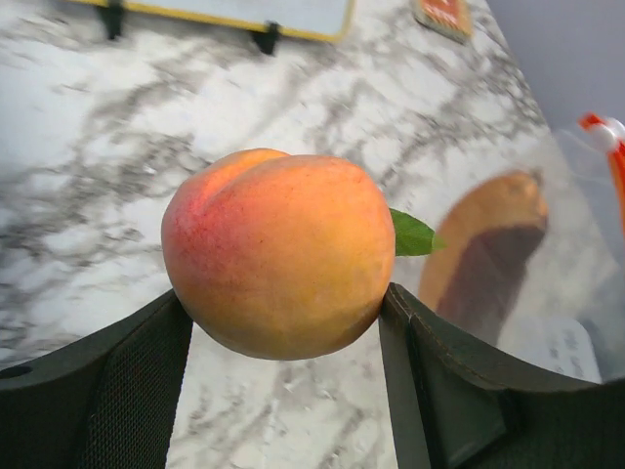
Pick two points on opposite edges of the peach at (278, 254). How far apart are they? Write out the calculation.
True size ≈ 6.5 cm
Edges: (164, 254), (394, 254)
Apparent size = 394 - 164 = 230 px
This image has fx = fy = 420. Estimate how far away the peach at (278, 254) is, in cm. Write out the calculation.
Distance from the camera = focal length × true size / apparent size = 420 × 6.5 / 230 = 11.9 cm
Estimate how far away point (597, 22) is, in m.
0.636
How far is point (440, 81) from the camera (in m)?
0.587
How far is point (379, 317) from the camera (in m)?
0.139
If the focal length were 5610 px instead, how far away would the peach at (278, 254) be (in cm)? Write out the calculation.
Distance from the camera = focal length × true size / apparent size = 5610 × 6.5 / 230 = 158.5 cm
